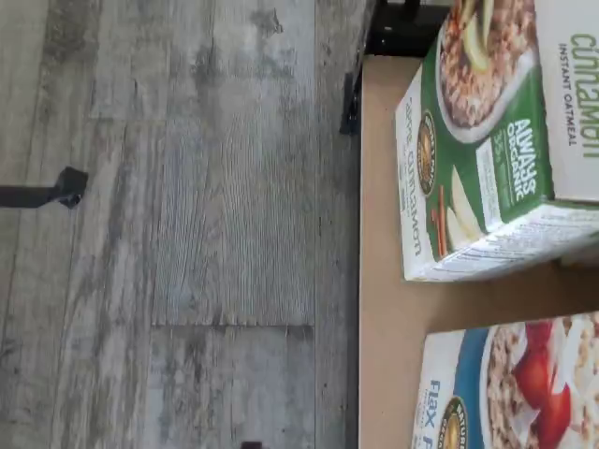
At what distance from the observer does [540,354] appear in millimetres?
226

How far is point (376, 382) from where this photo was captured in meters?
0.380

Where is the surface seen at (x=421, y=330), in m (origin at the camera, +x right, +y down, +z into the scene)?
(0.078, 0.066, 0.388)

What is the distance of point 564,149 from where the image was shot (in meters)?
0.201

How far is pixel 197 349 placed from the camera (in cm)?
45.4

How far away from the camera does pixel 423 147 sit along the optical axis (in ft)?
1.084

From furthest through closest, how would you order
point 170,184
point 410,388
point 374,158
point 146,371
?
point 170,184, point 146,371, point 374,158, point 410,388

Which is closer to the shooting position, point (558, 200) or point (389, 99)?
point (558, 200)

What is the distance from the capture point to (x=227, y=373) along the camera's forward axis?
45.1 centimetres

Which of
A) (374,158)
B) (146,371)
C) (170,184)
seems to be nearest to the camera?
(374,158)

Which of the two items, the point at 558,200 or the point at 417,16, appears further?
the point at 417,16

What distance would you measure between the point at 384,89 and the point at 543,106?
0.232m

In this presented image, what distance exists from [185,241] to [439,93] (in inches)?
10.14

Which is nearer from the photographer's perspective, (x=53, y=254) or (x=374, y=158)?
(x=374, y=158)

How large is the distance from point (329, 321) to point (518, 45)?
0.293 m

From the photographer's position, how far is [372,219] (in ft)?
1.327

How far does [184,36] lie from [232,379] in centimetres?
30.9

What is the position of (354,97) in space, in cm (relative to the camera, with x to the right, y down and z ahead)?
(3.7, -10.8, 44.7)

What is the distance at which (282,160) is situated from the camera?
1.626 ft

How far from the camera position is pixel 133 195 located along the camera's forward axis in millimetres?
483

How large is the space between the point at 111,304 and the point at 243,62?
0.243 m

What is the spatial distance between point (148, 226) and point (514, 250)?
0.312 meters

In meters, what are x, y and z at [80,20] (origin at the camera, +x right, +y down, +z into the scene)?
(-0.208, -0.197, 0.521)
